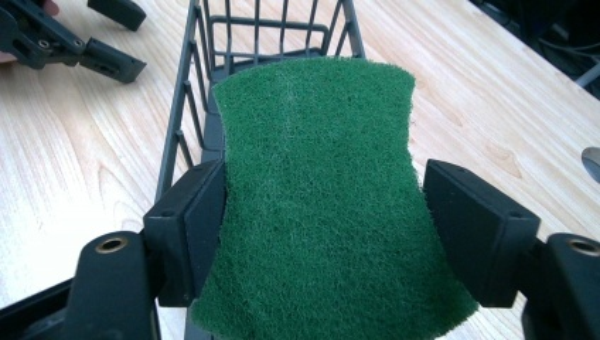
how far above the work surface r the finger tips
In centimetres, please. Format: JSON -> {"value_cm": 10.7}
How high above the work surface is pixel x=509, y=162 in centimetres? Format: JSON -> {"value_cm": 0.0}
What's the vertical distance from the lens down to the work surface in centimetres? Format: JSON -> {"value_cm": 20.8}
